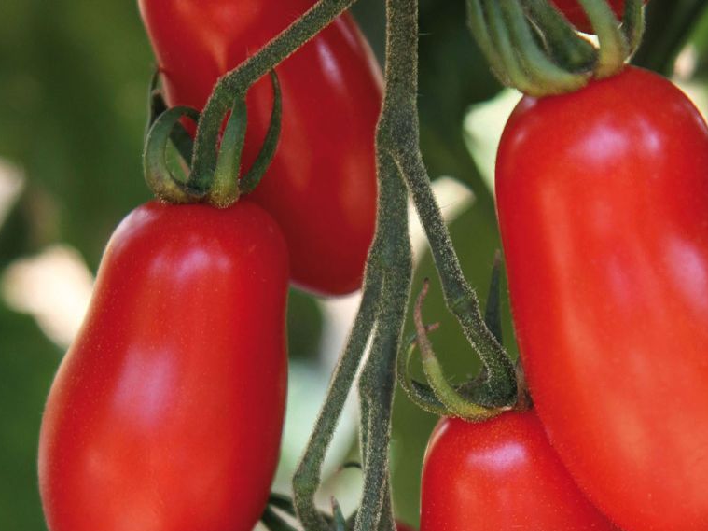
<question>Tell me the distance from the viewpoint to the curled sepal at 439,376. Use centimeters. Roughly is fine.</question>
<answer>approximately 31 cm</answer>
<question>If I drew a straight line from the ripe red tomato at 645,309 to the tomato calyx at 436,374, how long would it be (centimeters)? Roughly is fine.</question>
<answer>approximately 3 cm</answer>
